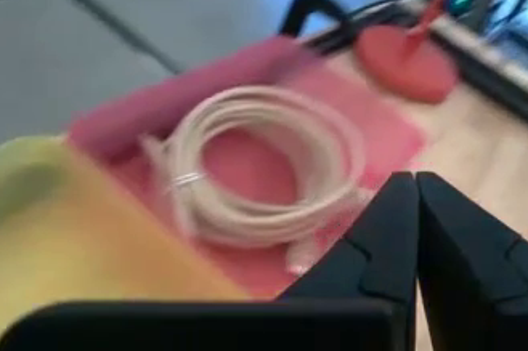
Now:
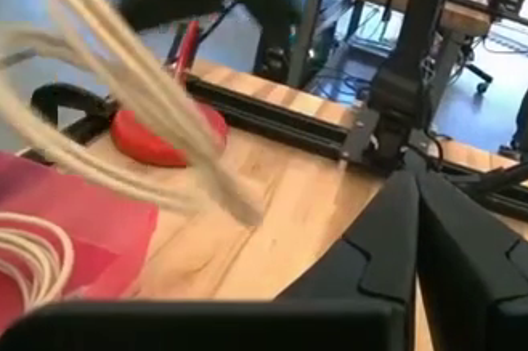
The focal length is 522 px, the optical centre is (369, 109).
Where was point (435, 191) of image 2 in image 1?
on the gripper
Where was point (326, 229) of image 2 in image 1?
out of view
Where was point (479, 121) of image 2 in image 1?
out of view
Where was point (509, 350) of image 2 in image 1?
on the gripper
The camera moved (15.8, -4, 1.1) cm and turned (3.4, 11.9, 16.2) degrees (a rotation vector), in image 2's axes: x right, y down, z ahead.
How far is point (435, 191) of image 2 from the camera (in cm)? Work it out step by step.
Same point in image 1: it moves with the camera, so can't triangulate
Estimated depth ≈ 9.5 cm
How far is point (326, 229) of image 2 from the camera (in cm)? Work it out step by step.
Same point in image 1: out of view, so can't triangulate
Estimated depth ≈ 62.6 cm
